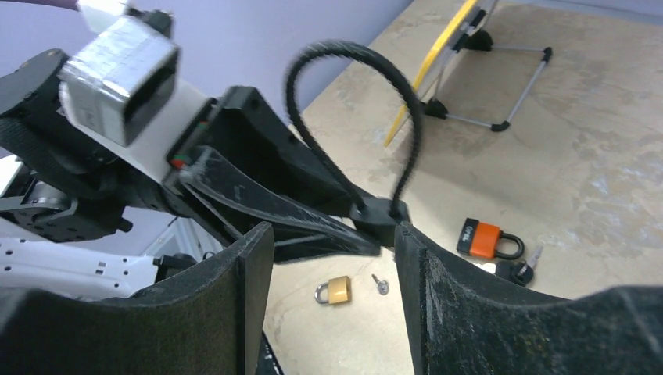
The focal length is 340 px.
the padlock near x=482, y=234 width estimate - 4.1 cm
